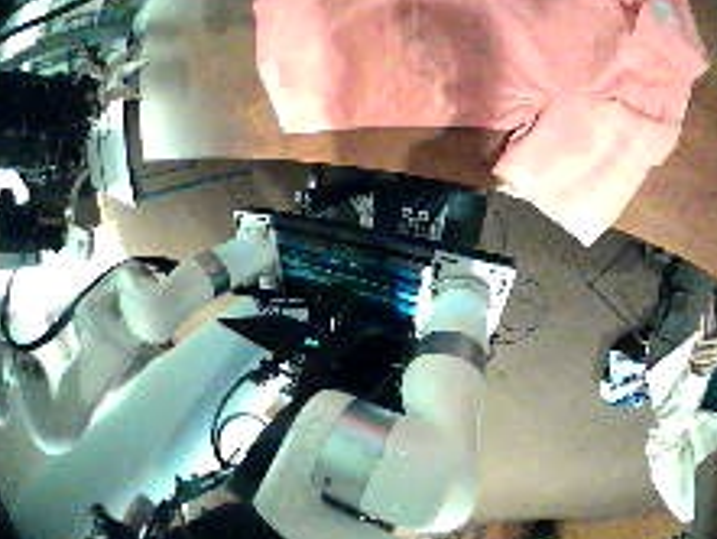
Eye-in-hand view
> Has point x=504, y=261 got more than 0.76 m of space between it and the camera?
No
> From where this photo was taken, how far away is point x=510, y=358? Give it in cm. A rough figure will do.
Around 114 cm
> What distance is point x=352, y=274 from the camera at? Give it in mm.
Around 472 mm
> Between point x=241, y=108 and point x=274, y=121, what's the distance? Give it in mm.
Around 88 mm
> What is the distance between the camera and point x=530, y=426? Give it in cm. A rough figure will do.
Around 127 cm
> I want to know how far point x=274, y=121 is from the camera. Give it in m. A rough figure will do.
Around 0.34 m
